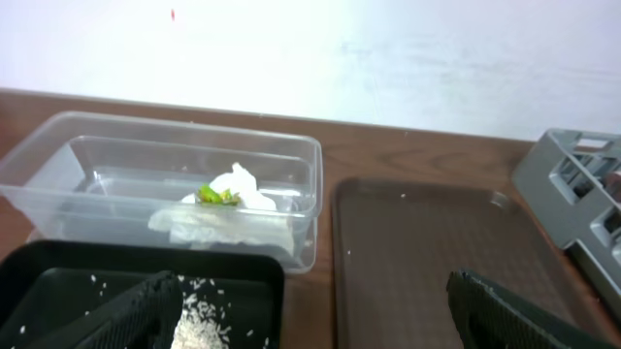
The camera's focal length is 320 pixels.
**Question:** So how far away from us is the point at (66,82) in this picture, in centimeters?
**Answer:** 56.8 centimeters.

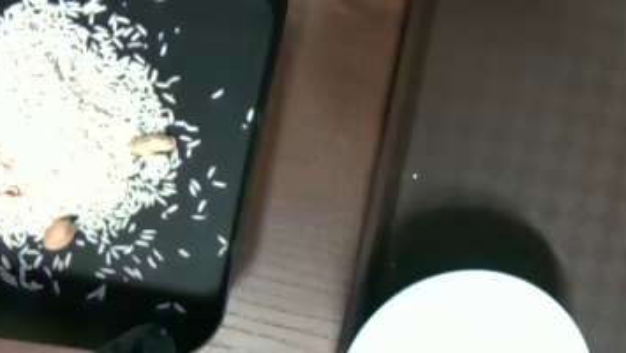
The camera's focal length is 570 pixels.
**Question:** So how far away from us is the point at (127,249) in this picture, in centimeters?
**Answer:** 30.3 centimeters.

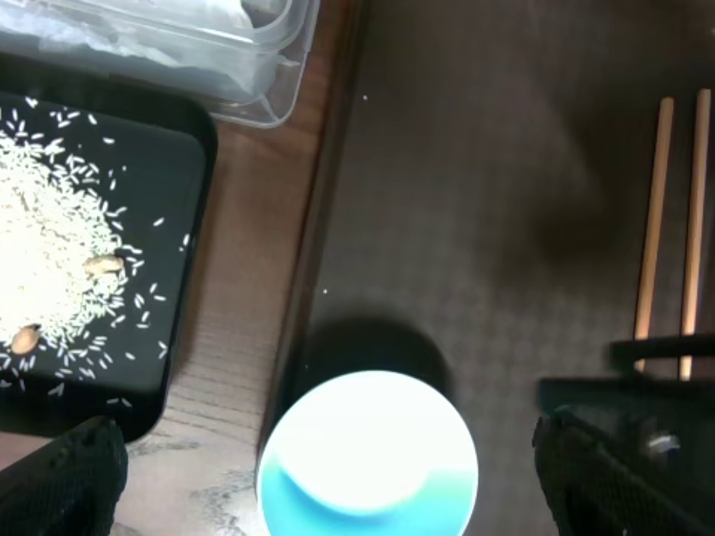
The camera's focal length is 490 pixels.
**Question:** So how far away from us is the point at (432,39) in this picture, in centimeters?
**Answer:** 32.0 centimeters.

